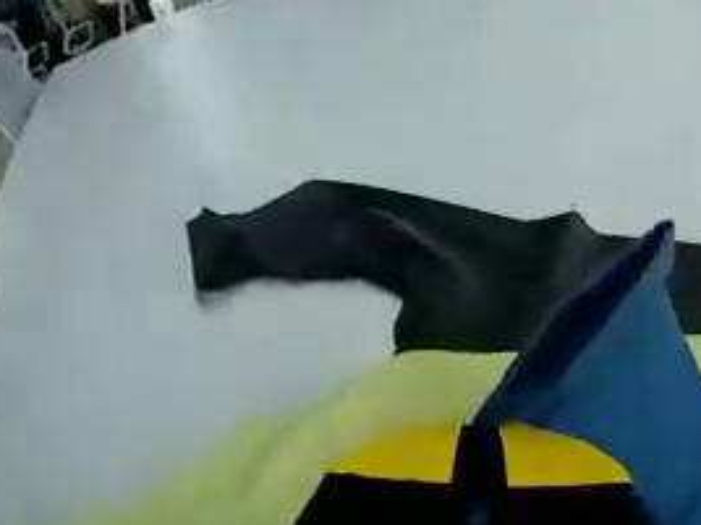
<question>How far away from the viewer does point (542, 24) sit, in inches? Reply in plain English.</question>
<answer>Point (542, 24) sits 23.9 inches from the camera.</answer>
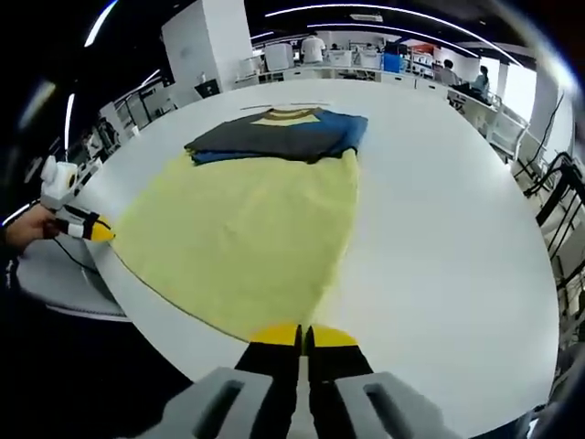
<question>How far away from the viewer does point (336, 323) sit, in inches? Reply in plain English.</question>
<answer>Point (336, 323) sits 4.6 inches from the camera.</answer>
